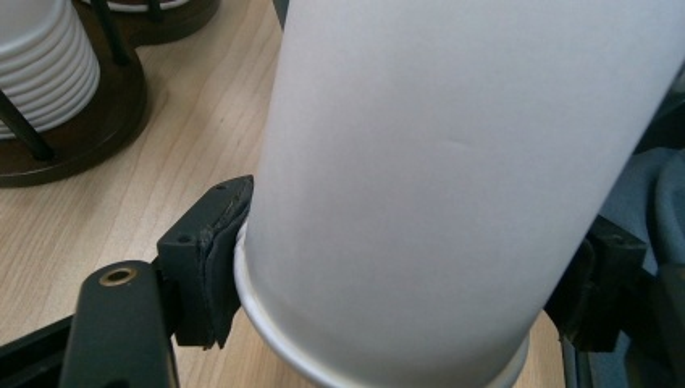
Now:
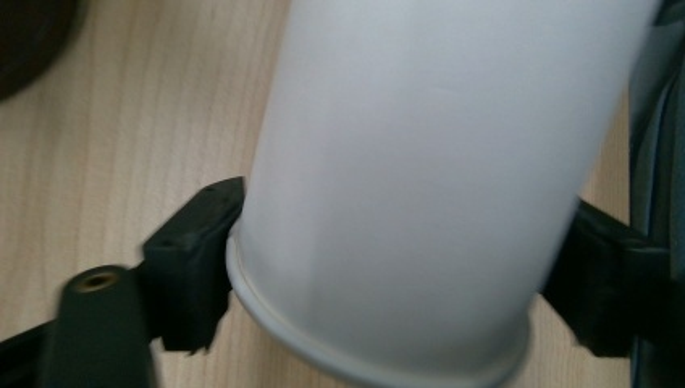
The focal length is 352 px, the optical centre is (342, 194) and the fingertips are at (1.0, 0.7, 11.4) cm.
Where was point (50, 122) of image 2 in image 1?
[88, 202]
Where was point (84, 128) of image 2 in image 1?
[114, 212]
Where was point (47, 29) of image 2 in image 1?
[114, 135]
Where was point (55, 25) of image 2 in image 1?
[121, 133]
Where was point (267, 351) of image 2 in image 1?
out of view
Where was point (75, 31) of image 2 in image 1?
[131, 138]
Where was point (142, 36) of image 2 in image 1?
[180, 151]
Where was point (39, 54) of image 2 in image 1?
[100, 151]
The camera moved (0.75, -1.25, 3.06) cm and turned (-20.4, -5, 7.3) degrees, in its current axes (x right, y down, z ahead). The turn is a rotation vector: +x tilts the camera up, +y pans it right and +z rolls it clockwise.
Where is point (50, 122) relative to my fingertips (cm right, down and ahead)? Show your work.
In image 1: (88, 202)
Lens distortion: small
With the camera's turn undone = (88, 202) rotated by (20.4, 5, -7.3) degrees = (118, 107)
Disparity in x = 118 − 50 = 68 px
Pixels from centre = 118 − 342 = -224 px
Depth = (focal length × move right − pixels from centre × move ahead) ÷ disparity = (352 × 0.75 − (-224) × 3.06) ÷ 68 = (264 − (-685.44)) ÷ 68 = 949.44 ÷ 68 = 14.0 cm
Right of the camera = (x − centre x) × depth ÷ focal length = (50 − 342) × 14.0 ÷ 352 = -11.6 cm
Down from the camera = (y − centre y) × depth ÷ focal length = (122 − 194) × 14.0 ÷ 352 = -2.9 cm
Offset = (right, down, depth) − fingertips = (-11.6, -2.9, 14.0) − (1.0, 0.7, 11.4) = (-12.6, -3.6, 2.6) cm
Would closing now pinch that exact spot? no
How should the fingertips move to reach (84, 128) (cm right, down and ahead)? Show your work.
In image 1: (114, 212)
Lens distortion: small
With the camera's turn undone = (114, 212) rotated by (20.4, 5, -7.3) degrees = (145, 113)
Disparity in x = 145 − 84 = 61 px
Pixels from centre = 145 − 342 = -197 px
Depth = (focal length × move right − pixels from centre × move ahead) ÷ disparity = (352 × 0.75 − (-197) × 3.06) ÷ 61 = (264 − (-602.82)) ÷ 61 = 866.82 ÷ 61 = 14.2 cm
Right of the camera = (x − centre x) × depth ÷ focal length = (84 − 342) × 14.2 ÷ 352 = -10.4 cm
Down from the camera = (y − centre y) × depth ÷ focal length = (128 − 194) × 14.2 ÷ 352 = -2.7 cm
Offset = (right, down, depth) − fingertips = (-10.4, -2.7, 14.2) − (1.0, 0.7, 11.4) = (-11.4, -3.4, 2.8) cm
Would closing now pinch that exact spot? no
